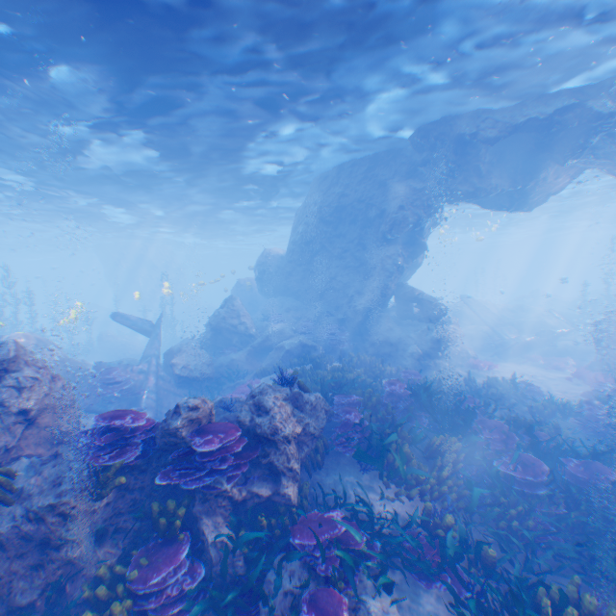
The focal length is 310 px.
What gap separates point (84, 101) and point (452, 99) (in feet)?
45.8

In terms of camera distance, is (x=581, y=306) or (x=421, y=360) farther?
(x=581, y=306)

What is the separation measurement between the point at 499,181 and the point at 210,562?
1874 centimetres

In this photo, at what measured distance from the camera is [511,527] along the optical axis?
255 inches

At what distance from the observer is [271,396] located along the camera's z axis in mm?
6859

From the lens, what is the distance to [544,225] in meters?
45.8

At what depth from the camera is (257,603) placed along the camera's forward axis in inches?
204

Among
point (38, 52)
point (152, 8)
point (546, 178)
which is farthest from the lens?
point (546, 178)

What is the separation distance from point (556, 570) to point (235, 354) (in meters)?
15.3

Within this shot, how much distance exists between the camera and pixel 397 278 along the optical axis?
18797 mm

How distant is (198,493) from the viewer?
5.91 metres

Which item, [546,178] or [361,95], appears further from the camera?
[546,178]

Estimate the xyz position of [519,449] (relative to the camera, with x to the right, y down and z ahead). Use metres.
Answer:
(5.77, 3.87, 8.41)

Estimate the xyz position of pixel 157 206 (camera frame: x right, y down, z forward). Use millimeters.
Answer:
(-12761, -8603, 26094)

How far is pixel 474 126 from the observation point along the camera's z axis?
12.9 m

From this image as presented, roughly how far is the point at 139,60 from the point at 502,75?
1209cm

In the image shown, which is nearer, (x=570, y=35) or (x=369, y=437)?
(x=369, y=437)

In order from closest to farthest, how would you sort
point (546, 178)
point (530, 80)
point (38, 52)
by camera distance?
point (38, 52), point (530, 80), point (546, 178)

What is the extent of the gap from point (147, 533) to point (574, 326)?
3287 cm

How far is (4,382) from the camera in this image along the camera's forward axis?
6137 mm

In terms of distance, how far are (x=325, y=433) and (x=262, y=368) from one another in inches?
289

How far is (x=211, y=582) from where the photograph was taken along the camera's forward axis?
17.4 feet

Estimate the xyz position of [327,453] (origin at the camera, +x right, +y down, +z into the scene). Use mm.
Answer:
(512, 3787, 8000)
